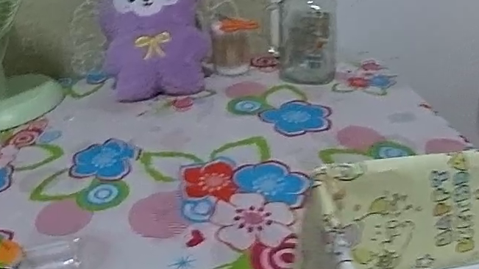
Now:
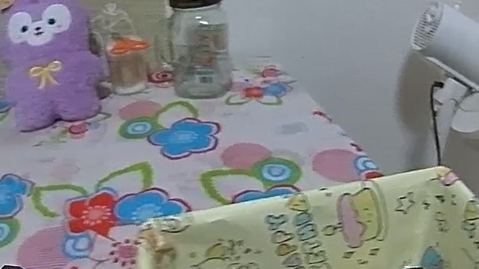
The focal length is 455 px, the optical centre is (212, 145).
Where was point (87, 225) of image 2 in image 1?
[206, 190]
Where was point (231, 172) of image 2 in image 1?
[348, 151]
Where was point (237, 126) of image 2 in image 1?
[347, 110]
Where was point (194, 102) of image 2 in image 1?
[300, 87]
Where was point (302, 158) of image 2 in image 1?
[414, 144]
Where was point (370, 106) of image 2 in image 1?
[455, 113]
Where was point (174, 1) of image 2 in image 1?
out of view
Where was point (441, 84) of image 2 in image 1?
out of view
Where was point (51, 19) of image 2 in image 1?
out of view
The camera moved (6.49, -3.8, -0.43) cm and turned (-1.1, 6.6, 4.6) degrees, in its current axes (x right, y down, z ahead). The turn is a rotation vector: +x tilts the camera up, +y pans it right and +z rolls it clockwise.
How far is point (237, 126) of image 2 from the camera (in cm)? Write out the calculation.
Match in image 1: (347, 110)
Lens distortion: too large to triangulate
Depth by eye ≈ 53.6 cm
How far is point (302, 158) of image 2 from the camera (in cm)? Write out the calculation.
Match in image 1: (414, 144)
Lens distortion: too large to triangulate
Depth by eye ≈ 46.4 cm
